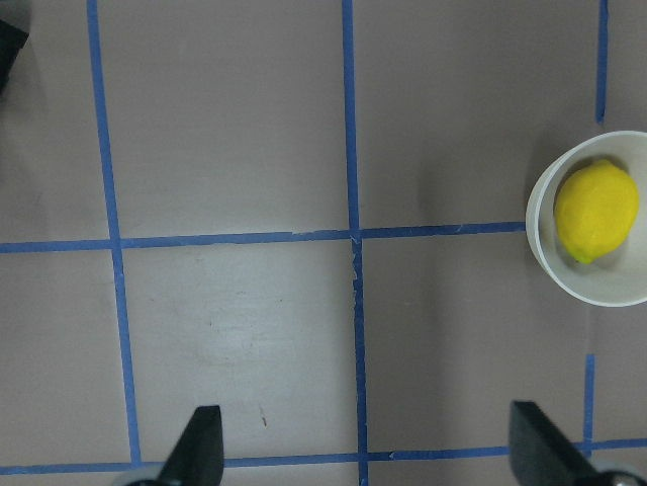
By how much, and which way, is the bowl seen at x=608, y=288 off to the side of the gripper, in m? Right by 0.245 meters
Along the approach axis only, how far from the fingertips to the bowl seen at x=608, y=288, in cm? 27.4 centimeters
